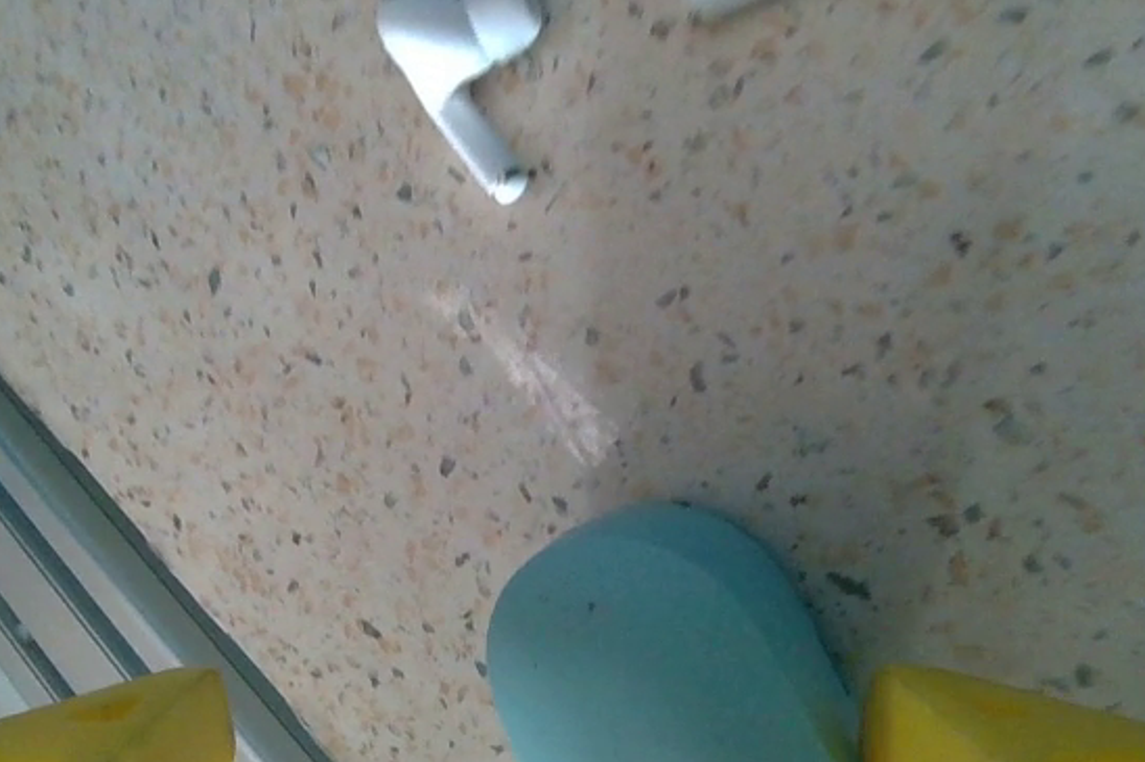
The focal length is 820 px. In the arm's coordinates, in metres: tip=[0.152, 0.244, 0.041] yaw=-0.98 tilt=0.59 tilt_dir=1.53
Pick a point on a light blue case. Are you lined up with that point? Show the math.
Light blue case: pixel (678, 710)
Where the gripper would land: (564, 689)
Offset right in the picture ~ 0.014 m
Offset up in the picture ~ 0.000 m
Picture right, in the arm's axes = (cos(yaw), sin(yaw)) = (cos(-0.98), sin(-0.98)) = (0.557, -0.830)
Picture up, in the arm's axes = (-sin(yaw), cos(yaw)) = (0.830, 0.557)
Move = offset right * picture right + offset up * picture up = 0.014 * (0.557, -0.830) + 0.000 * (0.830, 0.557) = (0.008, -0.012) m
New position = tip + move = (0.152, 0.244) + (0.008, -0.012) = (0.160, 0.232) m
Distance to move = sqrt(0.008**2 + (-0.012)**2) = 0.014 m
Lined up (within 0.02 m)? 0.014 < 0.02, so yes
